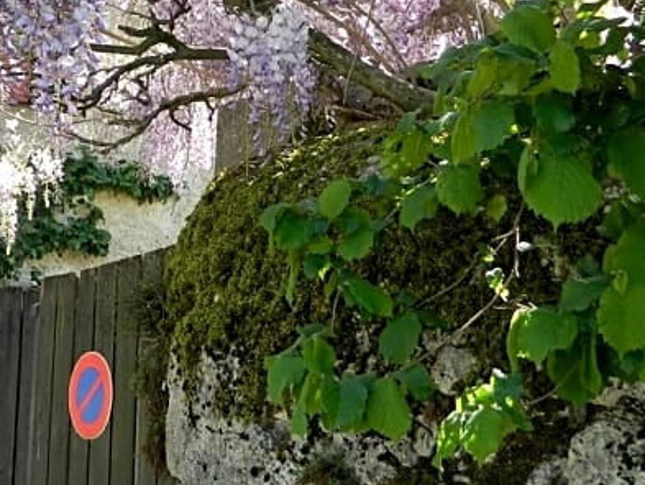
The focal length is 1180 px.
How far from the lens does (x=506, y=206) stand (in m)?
1.82

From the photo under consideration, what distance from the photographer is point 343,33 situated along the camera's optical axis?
4138 mm

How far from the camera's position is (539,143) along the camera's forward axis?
1.54 meters

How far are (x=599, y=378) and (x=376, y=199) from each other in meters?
0.57

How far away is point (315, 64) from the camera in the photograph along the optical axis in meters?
3.30

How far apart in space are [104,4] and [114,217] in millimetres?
3466

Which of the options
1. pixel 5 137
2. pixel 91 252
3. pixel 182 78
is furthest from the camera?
pixel 91 252

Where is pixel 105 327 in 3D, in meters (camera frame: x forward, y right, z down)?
(3.11, -0.57, 0.23)

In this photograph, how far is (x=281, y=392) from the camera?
5.95 ft

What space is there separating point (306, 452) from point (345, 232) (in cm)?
47

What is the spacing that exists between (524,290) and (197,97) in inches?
80.1

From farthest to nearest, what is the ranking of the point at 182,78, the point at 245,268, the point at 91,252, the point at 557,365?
1. the point at 91,252
2. the point at 182,78
3. the point at 245,268
4. the point at 557,365

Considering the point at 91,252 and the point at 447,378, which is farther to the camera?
the point at 91,252

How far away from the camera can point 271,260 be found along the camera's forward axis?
89.4 inches

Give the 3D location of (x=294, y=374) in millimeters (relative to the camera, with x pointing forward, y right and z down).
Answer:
(1814, -44, 195)

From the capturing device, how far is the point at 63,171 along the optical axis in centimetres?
562

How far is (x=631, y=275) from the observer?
152cm

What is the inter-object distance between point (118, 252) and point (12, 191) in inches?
44.7

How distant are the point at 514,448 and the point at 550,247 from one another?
0.30 m

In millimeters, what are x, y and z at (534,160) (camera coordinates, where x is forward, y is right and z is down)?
(1511, 260, -104)

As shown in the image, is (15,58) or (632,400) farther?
(15,58)

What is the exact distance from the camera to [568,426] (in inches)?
71.2

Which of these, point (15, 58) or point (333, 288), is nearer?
point (333, 288)
